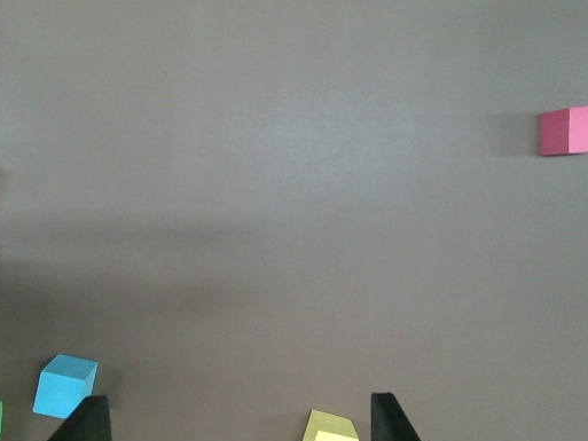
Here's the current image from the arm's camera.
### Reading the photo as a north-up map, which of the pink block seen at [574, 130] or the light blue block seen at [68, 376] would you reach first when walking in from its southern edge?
the light blue block

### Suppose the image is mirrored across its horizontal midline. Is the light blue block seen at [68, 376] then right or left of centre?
left

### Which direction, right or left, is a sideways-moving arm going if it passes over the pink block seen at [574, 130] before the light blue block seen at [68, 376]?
left

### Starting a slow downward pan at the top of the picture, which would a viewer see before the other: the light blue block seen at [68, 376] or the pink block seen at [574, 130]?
the pink block

